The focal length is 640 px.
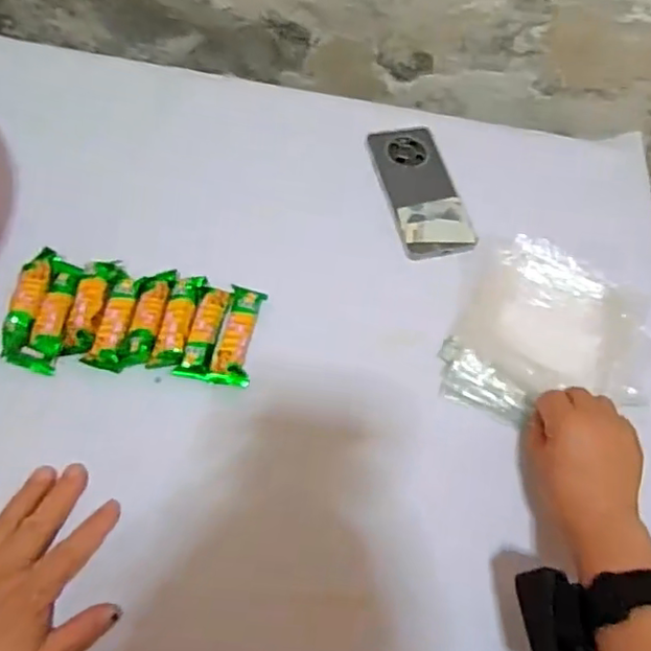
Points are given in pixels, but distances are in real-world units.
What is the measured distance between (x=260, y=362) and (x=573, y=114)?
57.7 centimetres

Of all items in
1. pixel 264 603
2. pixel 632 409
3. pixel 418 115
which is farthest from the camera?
pixel 418 115

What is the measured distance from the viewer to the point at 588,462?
1.426 feet

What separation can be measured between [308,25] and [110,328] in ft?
1.62

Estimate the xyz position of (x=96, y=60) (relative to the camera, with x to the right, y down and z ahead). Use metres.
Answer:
(-0.238, -0.286, 0.728)

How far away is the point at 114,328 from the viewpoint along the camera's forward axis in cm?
54.8

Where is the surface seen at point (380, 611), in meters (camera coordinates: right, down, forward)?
(0.046, 0.215, 0.479)

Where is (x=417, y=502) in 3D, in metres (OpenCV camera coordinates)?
(0.078, 0.144, 0.511)

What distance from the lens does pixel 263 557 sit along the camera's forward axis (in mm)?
500

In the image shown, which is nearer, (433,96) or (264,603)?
(264,603)

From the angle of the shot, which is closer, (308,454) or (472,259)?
(308,454)

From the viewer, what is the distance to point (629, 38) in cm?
73.3

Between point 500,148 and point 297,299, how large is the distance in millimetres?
299

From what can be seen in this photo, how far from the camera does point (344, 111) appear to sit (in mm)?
706

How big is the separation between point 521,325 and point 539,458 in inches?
5.19

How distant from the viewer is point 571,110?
82.7 centimetres

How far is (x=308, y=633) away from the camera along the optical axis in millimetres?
477

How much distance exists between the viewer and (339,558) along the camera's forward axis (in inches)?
19.67

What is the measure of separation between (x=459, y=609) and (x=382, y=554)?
71 millimetres

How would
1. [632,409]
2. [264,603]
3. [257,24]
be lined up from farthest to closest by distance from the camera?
[257,24] > [632,409] > [264,603]

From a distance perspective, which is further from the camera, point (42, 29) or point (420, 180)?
point (42, 29)

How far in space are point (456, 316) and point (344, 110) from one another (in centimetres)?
28.1

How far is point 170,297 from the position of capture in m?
0.56
